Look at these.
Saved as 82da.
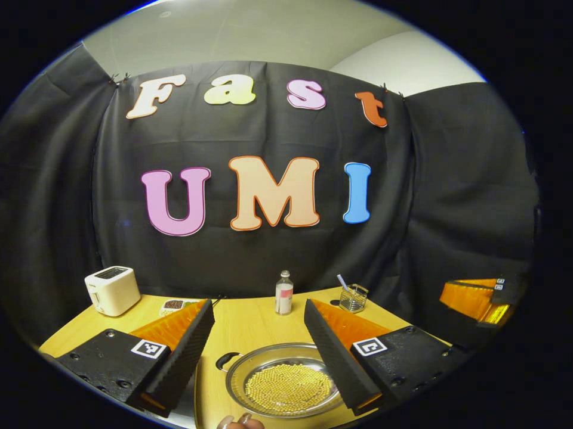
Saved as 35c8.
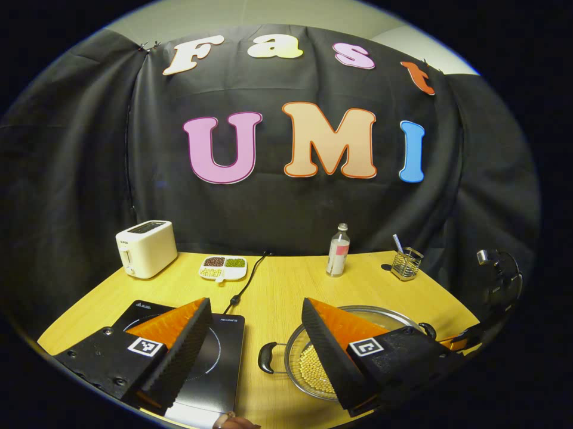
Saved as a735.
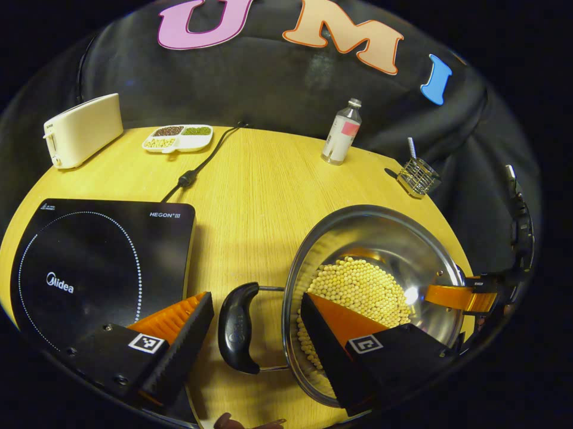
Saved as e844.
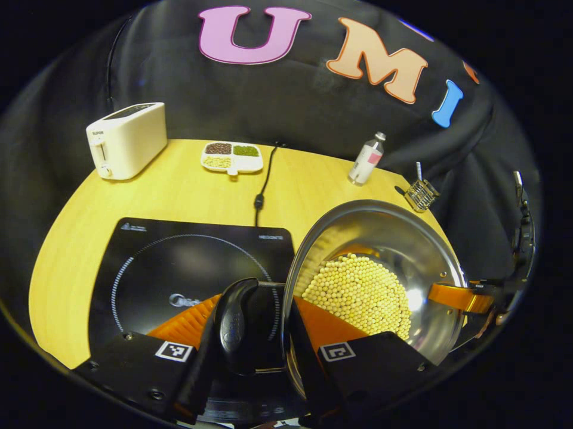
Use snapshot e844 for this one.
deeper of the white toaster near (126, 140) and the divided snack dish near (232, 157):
divided snack dish
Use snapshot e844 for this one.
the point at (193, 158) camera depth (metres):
0.445
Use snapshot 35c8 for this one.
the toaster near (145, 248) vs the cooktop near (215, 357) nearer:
cooktop
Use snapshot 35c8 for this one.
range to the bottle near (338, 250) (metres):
0.553
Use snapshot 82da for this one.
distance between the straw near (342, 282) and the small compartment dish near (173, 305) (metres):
0.615
